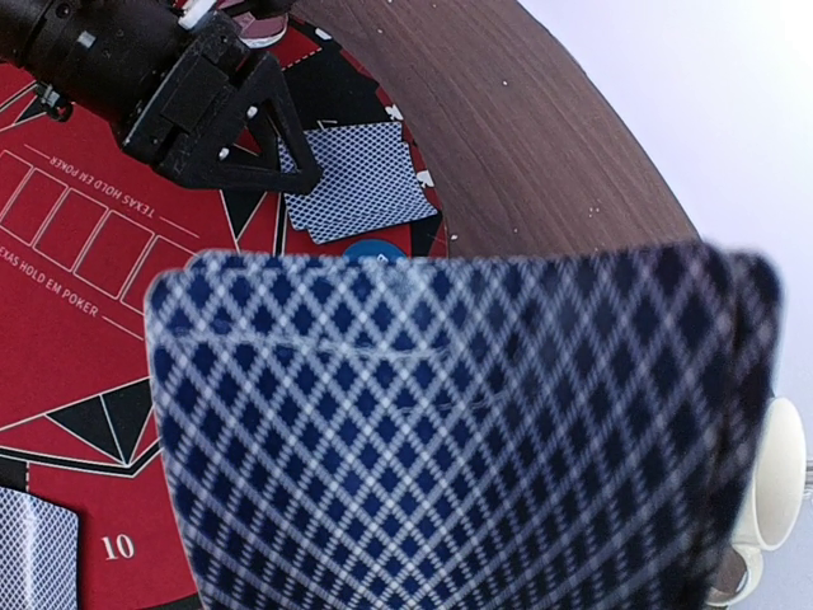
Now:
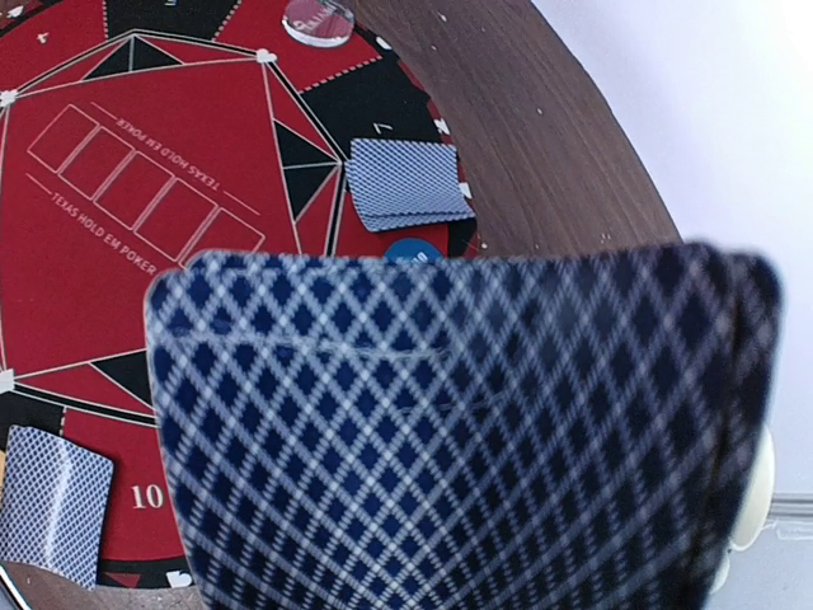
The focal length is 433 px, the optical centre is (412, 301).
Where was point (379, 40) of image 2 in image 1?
[318, 31]
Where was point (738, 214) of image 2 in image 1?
[736, 168]
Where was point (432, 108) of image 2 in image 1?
[382, 95]
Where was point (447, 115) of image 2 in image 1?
[400, 99]
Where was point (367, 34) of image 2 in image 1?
[304, 27]
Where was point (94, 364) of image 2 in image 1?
[50, 415]
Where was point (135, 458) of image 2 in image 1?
[101, 508]
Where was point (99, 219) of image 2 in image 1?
[39, 264]
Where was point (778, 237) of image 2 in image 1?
[782, 188]
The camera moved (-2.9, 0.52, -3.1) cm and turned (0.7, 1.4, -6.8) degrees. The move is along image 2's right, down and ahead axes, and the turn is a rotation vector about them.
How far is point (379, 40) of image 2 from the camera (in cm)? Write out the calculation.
Same point in image 1: (318, 31)
Lens distortion: too large to triangulate
Depth ~ 33.1 cm
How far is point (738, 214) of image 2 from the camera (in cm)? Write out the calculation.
Same point in image 1: (736, 168)
Lens distortion: too large to triangulate
Depth ~ 38.9 cm
